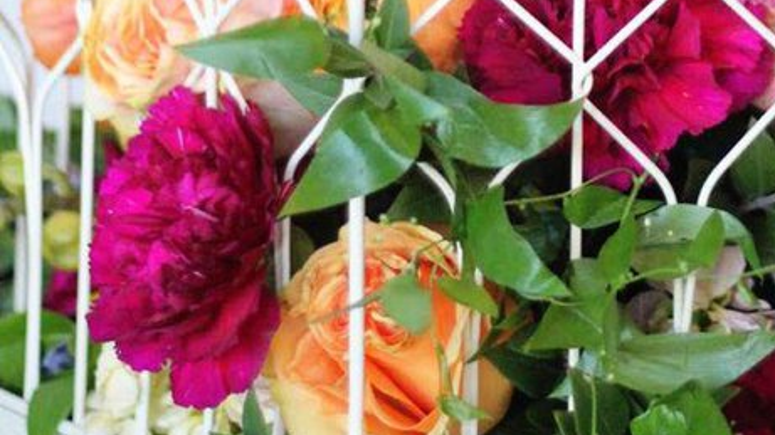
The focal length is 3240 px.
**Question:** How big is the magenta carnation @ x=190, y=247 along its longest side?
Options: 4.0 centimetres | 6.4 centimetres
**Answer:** 6.4 centimetres

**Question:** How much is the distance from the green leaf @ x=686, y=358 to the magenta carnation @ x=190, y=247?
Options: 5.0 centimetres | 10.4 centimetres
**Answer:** 10.4 centimetres

